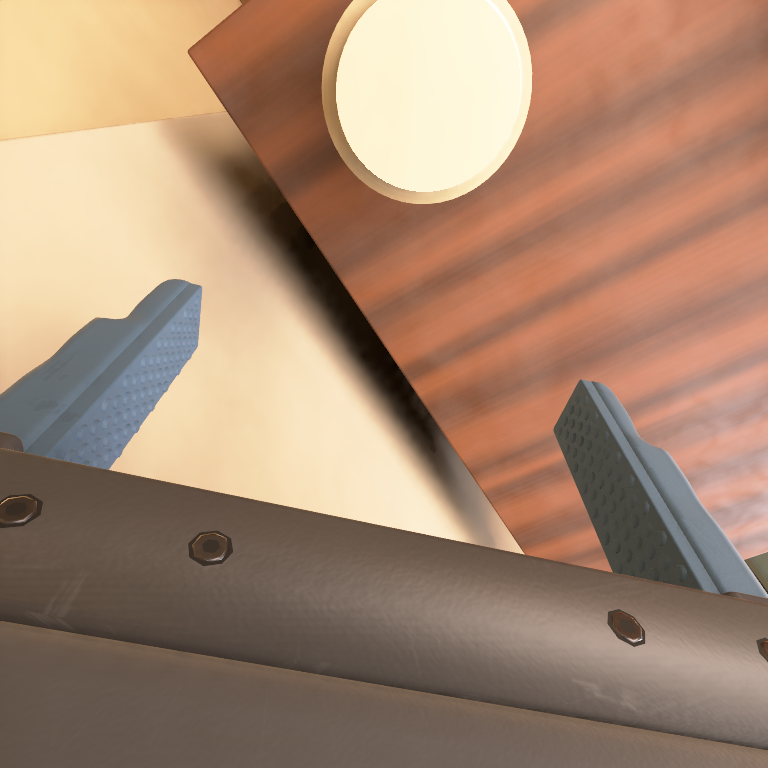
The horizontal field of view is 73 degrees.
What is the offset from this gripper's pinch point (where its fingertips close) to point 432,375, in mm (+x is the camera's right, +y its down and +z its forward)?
(34, 0, 227)

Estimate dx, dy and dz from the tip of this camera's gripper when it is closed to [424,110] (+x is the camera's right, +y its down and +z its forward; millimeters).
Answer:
(12, -84, 19)

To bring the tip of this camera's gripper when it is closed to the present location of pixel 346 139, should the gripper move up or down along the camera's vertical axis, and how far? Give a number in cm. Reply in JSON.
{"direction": "up", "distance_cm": 8.1}

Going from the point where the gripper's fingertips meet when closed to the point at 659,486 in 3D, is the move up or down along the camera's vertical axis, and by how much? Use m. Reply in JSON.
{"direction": "down", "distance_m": 0.029}

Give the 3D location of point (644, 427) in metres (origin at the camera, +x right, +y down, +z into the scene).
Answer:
(0.201, 0.034, 0.399)

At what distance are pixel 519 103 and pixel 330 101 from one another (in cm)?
6.5

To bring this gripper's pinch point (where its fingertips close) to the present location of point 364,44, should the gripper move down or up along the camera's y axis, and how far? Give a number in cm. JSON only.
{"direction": "up", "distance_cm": 10.0}

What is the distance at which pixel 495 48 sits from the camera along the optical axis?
0.532 ft

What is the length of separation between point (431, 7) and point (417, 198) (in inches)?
2.30

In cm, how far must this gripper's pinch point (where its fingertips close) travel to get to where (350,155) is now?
8.5

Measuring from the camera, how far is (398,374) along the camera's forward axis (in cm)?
57.5

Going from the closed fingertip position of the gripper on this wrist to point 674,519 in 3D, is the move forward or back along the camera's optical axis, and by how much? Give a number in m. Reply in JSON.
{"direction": "back", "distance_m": 0.046}

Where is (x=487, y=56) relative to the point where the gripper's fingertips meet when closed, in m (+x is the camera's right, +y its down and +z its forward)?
(0.031, -0.097, 0.011)

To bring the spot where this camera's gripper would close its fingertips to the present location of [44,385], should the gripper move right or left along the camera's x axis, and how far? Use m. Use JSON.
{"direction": "left", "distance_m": 0.062}

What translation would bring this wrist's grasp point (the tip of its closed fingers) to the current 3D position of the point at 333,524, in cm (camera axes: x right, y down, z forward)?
(-0.8, 2.4, -8.8)

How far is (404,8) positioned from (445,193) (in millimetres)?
59

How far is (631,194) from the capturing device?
0.315m

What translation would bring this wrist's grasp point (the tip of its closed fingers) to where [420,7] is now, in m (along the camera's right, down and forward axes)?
(0.009, -0.108, 0.005)

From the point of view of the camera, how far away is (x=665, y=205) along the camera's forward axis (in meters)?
0.318

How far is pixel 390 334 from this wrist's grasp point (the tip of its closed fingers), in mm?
214
